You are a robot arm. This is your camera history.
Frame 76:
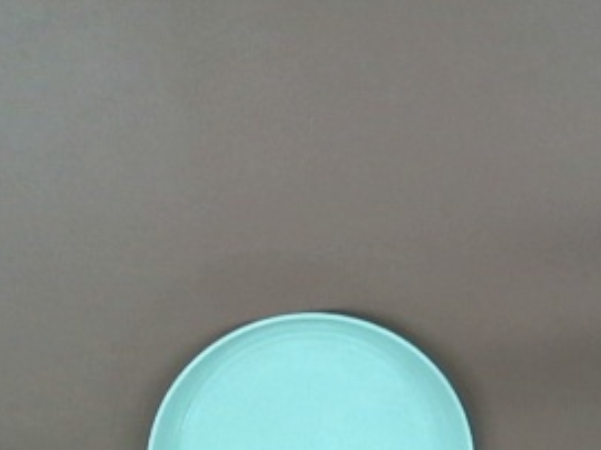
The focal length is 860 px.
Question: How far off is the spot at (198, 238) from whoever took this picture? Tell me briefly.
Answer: Close to 20.7 in.

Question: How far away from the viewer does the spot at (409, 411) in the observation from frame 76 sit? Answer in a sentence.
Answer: I'd say 20.8 in.

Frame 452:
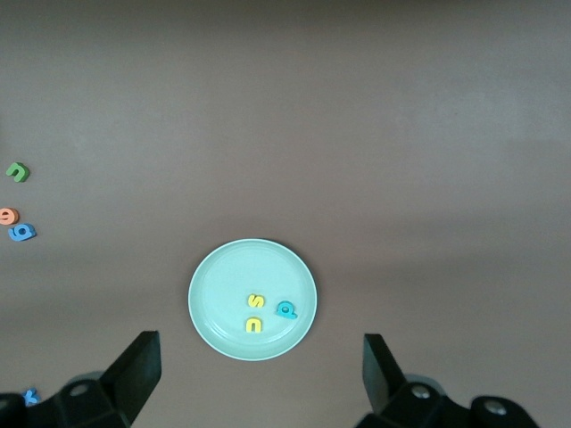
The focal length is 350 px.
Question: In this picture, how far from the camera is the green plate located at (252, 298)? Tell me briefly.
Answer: 21.6 in or so.

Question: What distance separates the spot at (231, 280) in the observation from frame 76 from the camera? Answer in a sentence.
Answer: It's roughly 20.8 in from the lens.

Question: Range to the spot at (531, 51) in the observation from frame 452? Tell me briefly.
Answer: Somewhere near 20.1 in.

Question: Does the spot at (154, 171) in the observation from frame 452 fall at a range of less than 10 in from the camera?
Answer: no

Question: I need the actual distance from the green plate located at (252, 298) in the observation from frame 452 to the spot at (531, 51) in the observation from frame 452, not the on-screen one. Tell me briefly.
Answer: Approximately 22.3 in.

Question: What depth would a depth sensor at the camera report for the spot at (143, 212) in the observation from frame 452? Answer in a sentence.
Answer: The spot at (143, 212) in the observation from frame 452 sits about 21.0 in away.

